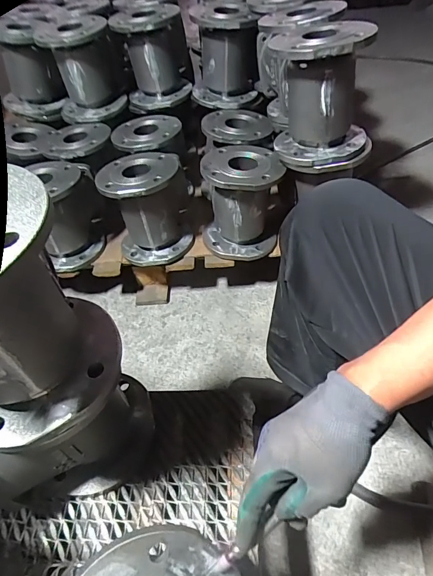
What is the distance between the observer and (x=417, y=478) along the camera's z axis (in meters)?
0.684

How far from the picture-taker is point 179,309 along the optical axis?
38.81 inches

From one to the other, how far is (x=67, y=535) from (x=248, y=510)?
0.971 ft

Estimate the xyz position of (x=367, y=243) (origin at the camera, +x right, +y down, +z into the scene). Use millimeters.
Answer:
(172, -50, 430)

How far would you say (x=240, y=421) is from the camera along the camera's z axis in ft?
1.864

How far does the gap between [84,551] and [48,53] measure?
1.036 metres

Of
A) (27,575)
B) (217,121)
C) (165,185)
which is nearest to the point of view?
(27,575)

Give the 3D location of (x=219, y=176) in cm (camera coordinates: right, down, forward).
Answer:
(0.7, -22.6, 76.5)

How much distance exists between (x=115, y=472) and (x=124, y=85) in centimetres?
99.9

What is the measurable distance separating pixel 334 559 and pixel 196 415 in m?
0.333

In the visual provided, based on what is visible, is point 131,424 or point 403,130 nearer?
point 131,424

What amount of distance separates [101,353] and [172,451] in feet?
0.754

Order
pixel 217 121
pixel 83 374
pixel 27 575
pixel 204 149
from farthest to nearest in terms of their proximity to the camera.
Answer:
1. pixel 204 149
2. pixel 217 121
3. pixel 27 575
4. pixel 83 374

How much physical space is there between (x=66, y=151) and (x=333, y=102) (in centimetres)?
61.7

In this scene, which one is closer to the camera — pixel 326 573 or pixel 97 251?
pixel 326 573

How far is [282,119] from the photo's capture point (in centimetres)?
87.3

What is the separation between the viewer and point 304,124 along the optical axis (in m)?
0.710

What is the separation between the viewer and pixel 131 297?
1025 mm

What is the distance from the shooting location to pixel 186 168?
3.670 feet

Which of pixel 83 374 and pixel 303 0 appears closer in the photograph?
pixel 83 374

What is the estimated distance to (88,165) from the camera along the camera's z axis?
89.9 cm

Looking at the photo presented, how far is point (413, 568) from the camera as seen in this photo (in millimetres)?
596

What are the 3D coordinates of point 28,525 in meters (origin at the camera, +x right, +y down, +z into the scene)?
(-0.250, 0.317, 0.503)
